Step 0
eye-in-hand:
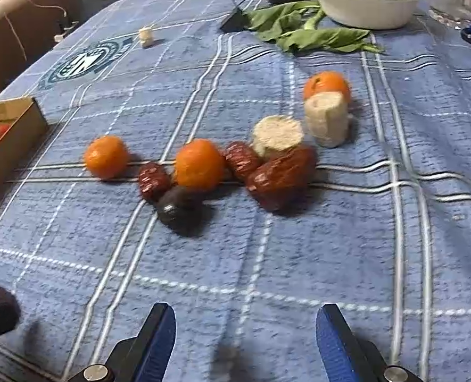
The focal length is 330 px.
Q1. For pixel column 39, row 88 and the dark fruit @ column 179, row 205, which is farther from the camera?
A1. The more distant is pixel column 39, row 88.

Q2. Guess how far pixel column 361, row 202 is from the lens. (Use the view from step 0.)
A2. That's 0.169 metres.

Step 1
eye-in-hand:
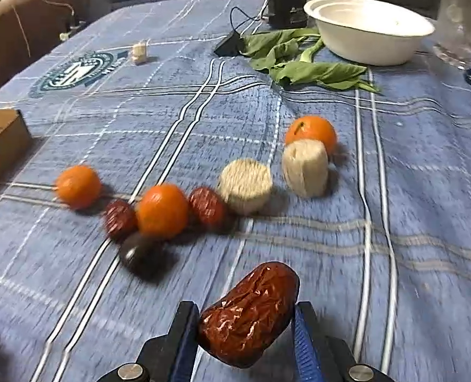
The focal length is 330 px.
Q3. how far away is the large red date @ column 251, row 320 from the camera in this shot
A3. Roughly 0.100 metres from the viewpoint.

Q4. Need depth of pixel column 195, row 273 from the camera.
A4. 0.168 metres or so.

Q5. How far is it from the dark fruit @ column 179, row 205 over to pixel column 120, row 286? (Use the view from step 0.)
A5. Close to 0.054 metres.

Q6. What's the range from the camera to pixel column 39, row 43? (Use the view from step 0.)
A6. Depth: 1.334 metres.

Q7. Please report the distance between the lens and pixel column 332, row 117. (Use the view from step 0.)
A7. Around 0.187 metres.

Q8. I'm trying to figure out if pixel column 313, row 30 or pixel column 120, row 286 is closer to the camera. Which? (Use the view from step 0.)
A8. That would be pixel column 120, row 286.

